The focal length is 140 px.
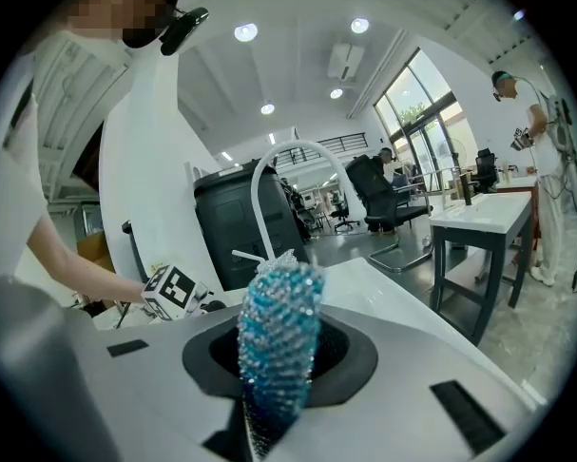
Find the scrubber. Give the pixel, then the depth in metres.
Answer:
(279, 330), 0.062 metres

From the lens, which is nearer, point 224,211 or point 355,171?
point 224,211

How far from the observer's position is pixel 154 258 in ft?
1.075

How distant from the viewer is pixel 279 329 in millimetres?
62

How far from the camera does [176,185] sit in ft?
1.775

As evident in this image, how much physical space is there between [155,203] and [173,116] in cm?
65.2

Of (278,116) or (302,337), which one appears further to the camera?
(278,116)

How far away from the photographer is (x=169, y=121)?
1.735ft

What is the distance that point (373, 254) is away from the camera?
1.411 metres

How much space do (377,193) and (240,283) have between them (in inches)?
48.02

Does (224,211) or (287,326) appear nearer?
(287,326)

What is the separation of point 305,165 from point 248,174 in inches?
228.50

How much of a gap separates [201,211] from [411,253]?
1.755 m

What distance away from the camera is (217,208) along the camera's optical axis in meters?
0.719

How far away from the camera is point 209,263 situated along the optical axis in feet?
2.154

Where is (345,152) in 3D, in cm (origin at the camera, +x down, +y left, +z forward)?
(-331.3, -242.6, 542.1)

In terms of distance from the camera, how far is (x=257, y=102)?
427.9 centimetres

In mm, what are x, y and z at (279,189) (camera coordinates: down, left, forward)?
(-242, 49, 818)
